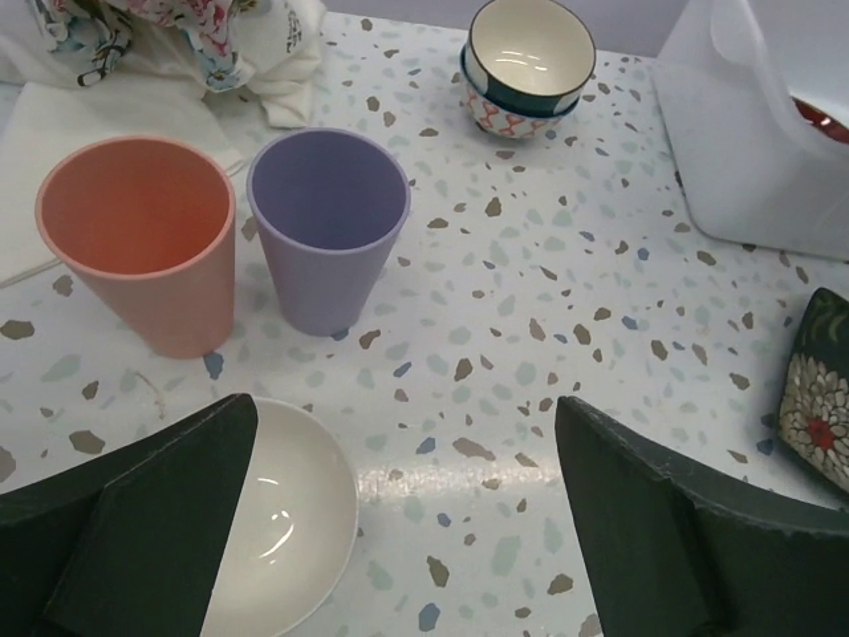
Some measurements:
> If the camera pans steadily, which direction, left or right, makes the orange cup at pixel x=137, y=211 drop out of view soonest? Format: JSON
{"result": "right"}
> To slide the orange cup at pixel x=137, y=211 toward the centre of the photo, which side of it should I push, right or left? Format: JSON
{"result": "left"}
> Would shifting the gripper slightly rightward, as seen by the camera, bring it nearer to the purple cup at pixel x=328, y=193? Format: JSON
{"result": "no"}
